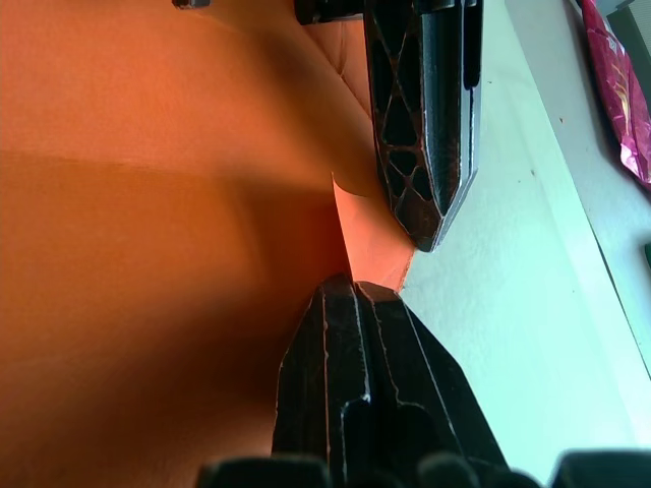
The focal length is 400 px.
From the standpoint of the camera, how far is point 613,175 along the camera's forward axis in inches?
11.28

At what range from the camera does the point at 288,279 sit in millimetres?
100

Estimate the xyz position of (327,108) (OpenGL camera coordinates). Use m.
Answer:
(0.000, 0.043, -0.129)

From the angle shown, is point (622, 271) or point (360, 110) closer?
point (360, 110)

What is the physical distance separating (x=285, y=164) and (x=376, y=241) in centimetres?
3.6

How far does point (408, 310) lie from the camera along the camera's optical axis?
77 mm

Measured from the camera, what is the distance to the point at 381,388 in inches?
2.47

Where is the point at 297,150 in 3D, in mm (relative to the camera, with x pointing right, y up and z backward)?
(-8, 26, -116)

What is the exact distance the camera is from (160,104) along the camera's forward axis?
0.094 metres

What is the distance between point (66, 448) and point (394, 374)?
55mm

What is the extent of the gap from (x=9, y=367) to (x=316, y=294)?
0.055 metres

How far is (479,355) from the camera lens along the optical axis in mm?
138

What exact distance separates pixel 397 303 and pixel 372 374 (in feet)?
0.059

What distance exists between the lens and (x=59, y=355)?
0.068 m

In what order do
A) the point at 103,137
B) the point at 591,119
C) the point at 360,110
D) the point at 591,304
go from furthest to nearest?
the point at 591,119
the point at 591,304
the point at 360,110
the point at 103,137

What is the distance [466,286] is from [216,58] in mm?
111

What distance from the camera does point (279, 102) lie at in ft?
0.386

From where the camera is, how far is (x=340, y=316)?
7.4 centimetres

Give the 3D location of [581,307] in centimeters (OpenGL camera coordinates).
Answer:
(12.9, -3.4, -19.9)

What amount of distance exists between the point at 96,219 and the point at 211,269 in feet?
0.082

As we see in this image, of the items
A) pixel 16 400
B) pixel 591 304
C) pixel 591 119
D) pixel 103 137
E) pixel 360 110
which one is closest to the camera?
pixel 16 400

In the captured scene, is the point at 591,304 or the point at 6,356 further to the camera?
the point at 591,304

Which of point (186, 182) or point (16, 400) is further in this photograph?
point (186, 182)
